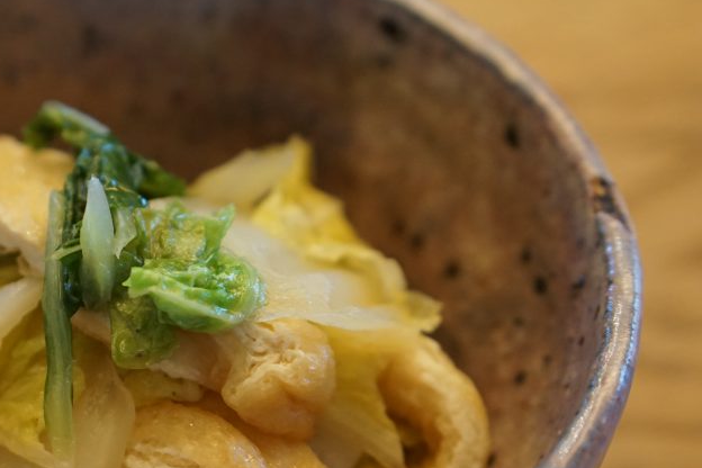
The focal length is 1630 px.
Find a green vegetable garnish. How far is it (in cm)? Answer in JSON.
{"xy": [126, 261], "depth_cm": 19.3}
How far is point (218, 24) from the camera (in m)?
0.244
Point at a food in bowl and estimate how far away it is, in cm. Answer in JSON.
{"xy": [135, 389], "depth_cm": 19.3}
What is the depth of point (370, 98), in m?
0.240
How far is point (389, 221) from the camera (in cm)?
24.3
